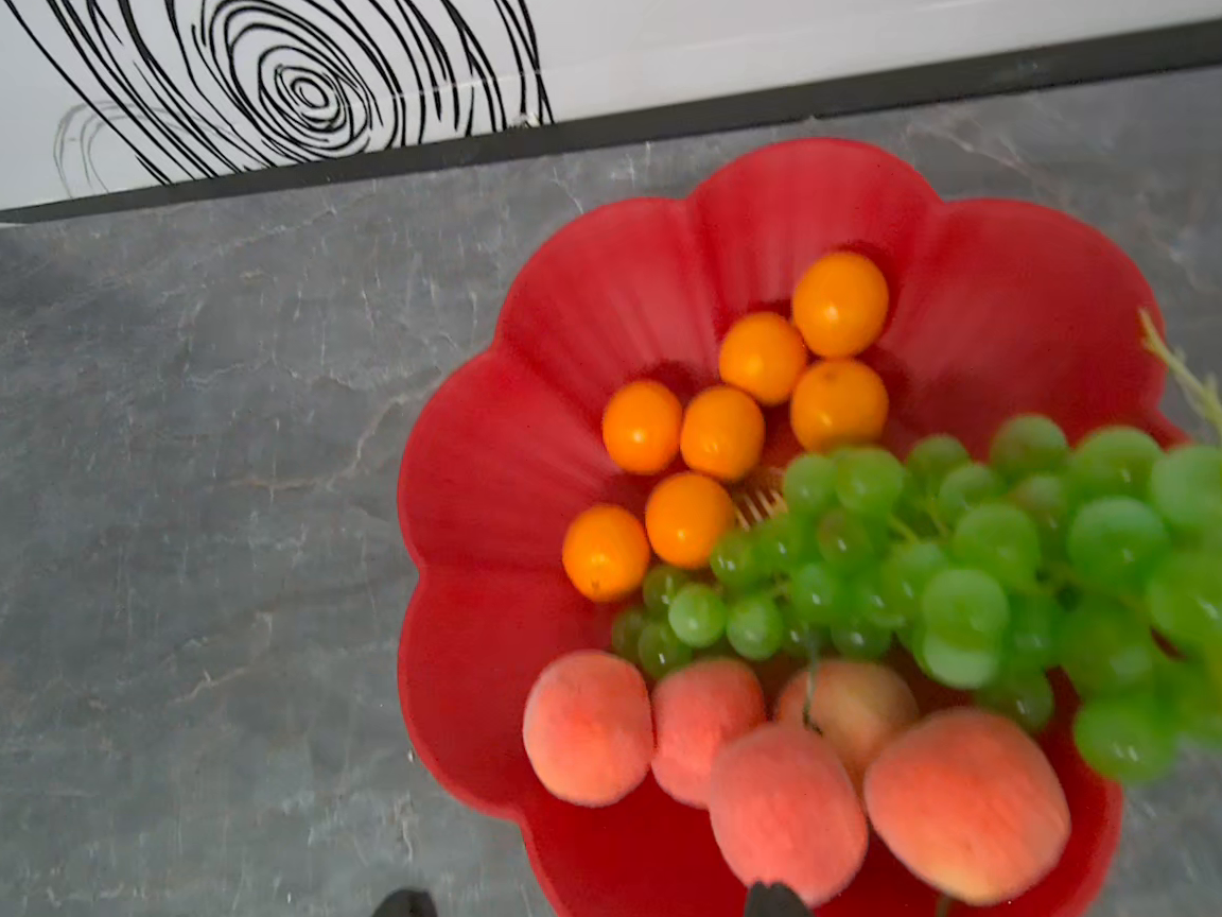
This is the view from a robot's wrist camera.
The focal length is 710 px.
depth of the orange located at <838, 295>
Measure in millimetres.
Looks like 241mm.

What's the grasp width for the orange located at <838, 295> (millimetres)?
roughly 31mm

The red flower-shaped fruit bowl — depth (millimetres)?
224mm.

